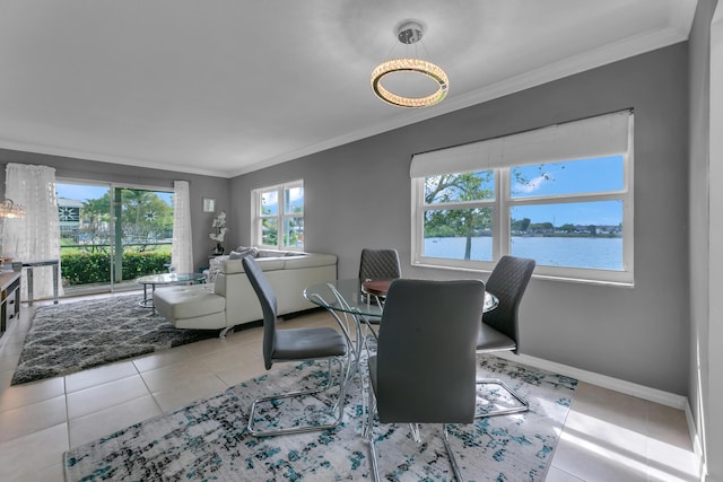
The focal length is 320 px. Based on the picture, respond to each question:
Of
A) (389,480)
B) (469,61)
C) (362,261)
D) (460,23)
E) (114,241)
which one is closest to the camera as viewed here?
(389,480)

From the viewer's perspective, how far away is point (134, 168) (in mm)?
5770

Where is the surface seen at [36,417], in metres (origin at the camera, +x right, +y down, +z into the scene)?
(-1.95, 1.06, 1.92)

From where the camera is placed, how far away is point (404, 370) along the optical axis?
1.26 m

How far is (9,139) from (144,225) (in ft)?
6.87

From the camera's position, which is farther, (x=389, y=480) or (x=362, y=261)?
(x=362, y=261)

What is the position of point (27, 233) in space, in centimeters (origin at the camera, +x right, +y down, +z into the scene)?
(-497, -12, 479)

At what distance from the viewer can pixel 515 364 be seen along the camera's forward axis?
2.74 metres

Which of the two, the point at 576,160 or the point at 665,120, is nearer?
the point at 665,120

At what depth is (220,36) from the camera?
7.05ft

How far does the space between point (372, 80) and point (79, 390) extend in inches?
113

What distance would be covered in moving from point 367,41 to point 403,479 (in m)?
2.55

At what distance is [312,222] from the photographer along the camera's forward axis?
16.3 ft

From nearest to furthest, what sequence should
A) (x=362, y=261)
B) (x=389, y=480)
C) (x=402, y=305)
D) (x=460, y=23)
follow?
(x=402, y=305) → (x=389, y=480) → (x=460, y=23) → (x=362, y=261)

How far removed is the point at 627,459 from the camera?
1.60 m

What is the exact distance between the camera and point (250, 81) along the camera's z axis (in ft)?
9.18

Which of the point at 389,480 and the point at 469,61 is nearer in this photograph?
the point at 389,480

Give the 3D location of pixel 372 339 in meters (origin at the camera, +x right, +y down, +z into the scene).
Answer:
(0.11, 1.02, 3.33)

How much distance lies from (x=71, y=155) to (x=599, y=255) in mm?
7124

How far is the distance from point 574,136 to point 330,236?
311 centimetres

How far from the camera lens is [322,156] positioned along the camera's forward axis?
187 inches

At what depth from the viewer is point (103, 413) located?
77.9 inches

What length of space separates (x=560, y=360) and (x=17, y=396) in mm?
3892
